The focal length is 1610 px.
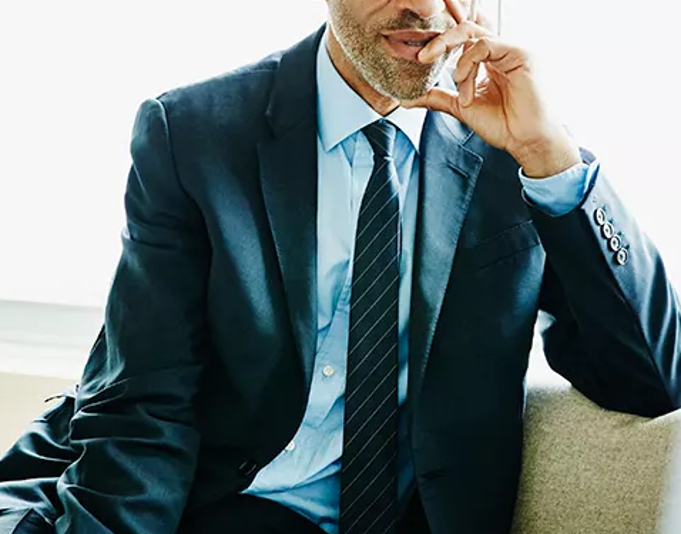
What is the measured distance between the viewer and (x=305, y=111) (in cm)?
240

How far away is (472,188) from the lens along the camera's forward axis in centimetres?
234

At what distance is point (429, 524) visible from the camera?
2.25 metres

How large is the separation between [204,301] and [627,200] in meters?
0.94

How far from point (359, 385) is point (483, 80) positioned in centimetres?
48

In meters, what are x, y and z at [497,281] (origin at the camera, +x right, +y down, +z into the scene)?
(0.22, 0.02, 2.29)

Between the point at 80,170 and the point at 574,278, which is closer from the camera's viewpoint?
the point at 574,278

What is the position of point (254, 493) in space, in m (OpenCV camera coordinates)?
(-0.12, 0.33, 2.33)

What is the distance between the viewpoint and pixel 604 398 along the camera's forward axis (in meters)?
2.30

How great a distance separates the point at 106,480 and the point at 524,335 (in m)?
0.62

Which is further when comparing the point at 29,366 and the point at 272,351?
the point at 29,366

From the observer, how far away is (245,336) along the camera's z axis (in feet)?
7.53

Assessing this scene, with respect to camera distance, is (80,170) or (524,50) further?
(80,170)

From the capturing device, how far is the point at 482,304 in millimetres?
2278

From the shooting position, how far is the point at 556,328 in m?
2.36

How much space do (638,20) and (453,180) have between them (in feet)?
2.35

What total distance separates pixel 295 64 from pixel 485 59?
0.32 meters

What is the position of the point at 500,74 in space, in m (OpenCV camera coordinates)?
(0.23, -0.28, 2.30)

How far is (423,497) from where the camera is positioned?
225 centimetres

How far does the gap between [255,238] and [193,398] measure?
0.81 feet

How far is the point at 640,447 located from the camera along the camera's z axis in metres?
2.22
